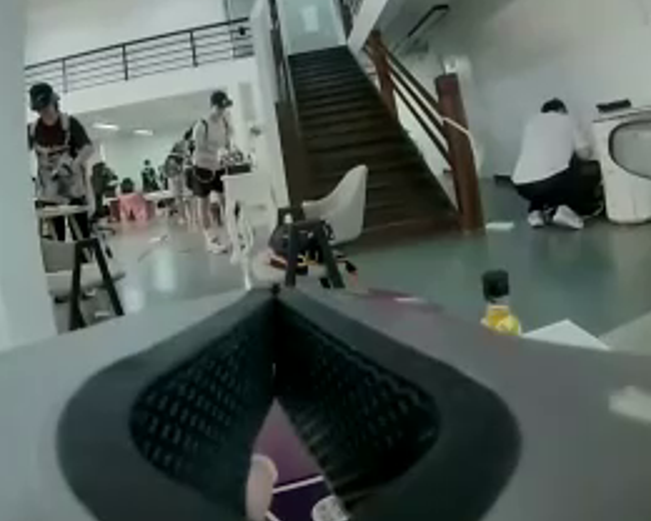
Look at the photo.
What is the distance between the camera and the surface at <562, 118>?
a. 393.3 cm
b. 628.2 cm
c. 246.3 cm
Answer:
c. 246.3 cm
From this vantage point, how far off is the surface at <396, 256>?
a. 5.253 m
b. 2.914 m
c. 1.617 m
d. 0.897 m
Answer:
b. 2.914 m
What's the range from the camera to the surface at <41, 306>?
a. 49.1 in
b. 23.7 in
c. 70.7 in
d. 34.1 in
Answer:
a. 49.1 in
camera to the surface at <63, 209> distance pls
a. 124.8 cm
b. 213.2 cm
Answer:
b. 213.2 cm
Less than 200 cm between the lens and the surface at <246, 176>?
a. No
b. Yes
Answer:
a. No
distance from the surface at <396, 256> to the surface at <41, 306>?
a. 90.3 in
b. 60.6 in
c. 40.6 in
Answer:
a. 90.3 in
